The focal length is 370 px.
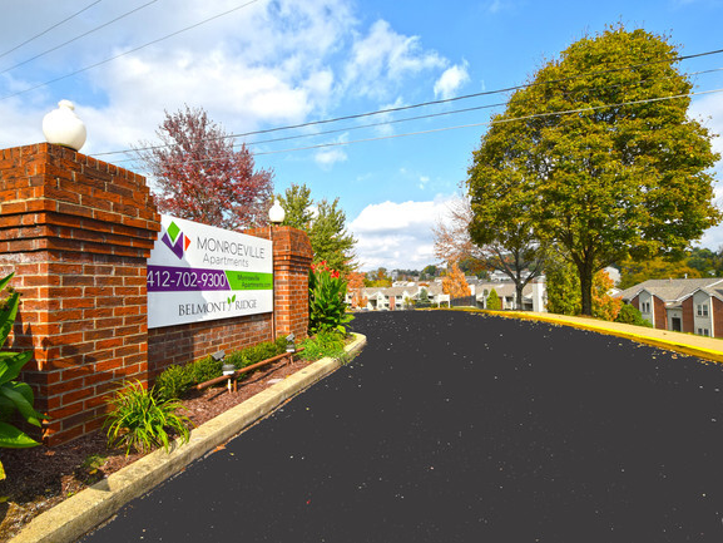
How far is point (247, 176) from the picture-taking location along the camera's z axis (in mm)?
14519

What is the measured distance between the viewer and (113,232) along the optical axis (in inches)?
138

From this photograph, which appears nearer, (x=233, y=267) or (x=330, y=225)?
(x=233, y=267)

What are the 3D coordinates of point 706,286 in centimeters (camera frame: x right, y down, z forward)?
(3374, 150, 3762)

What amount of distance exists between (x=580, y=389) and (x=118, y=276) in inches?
237

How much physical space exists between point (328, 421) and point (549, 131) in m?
16.9

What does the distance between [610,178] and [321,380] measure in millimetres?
14807

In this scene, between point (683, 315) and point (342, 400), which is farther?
point (683, 315)

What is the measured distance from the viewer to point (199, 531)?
233 centimetres

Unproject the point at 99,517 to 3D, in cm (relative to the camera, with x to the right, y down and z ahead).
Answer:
(-173, 162, 239)

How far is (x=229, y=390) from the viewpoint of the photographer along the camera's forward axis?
16.5 ft

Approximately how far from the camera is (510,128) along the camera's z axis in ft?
60.5

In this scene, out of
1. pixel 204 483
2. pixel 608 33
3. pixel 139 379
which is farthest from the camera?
pixel 608 33

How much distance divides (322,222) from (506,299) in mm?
55864

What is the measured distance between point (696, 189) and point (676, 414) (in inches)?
585

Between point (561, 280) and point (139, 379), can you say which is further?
point (561, 280)

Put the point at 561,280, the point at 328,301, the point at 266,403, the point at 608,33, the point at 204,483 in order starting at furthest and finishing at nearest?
the point at 561,280, the point at 608,33, the point at 328,301, the point at 266,403, the point at 204,483

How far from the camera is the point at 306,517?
8.14 ft

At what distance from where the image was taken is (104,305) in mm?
3405

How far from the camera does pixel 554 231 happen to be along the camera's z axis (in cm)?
1730

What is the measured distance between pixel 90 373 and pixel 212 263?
2.67m

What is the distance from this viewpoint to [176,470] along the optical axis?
309cm

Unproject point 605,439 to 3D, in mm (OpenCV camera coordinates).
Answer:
(2390, 1652, 3728)
